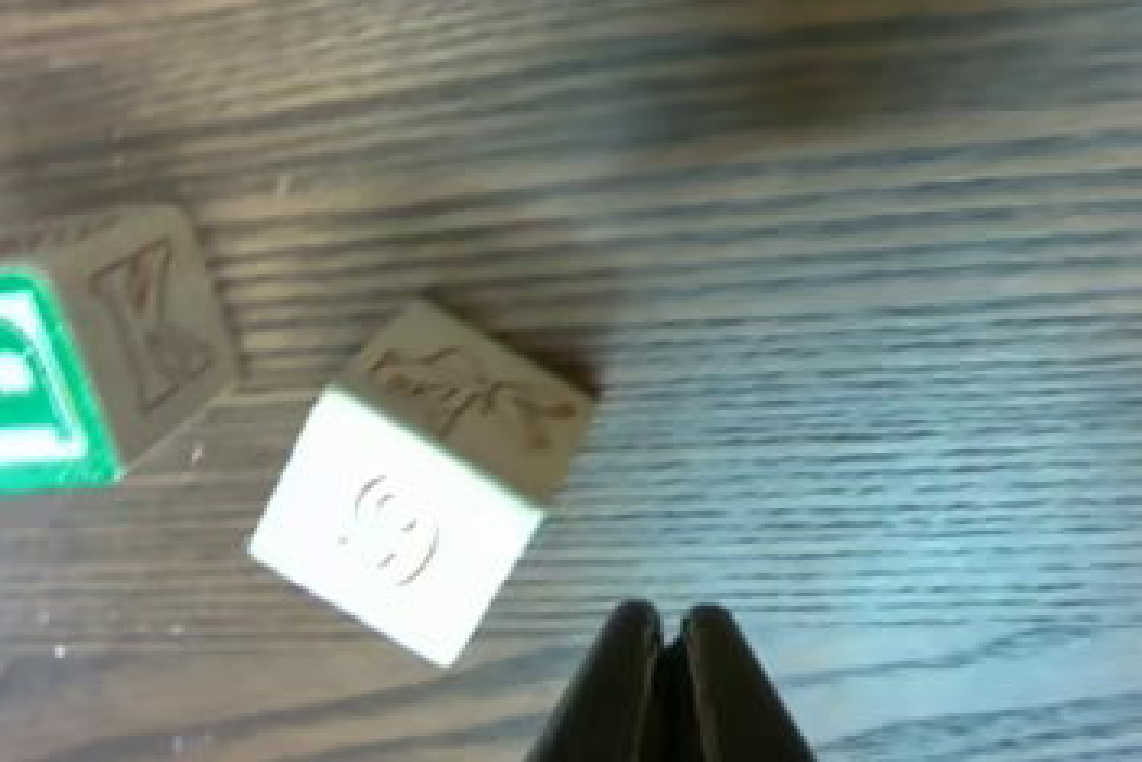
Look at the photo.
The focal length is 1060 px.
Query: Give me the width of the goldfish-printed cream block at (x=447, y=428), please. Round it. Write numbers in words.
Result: Three centimetres
